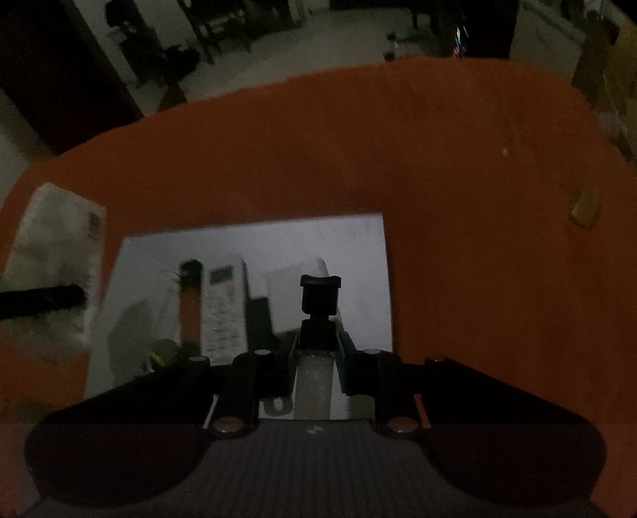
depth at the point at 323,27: 1802 millimeters
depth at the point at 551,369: 229 millimeters
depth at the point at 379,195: 357 millimeters
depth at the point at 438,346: 268 millimeters
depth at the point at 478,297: 280 millimeters
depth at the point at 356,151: 398 millimeters
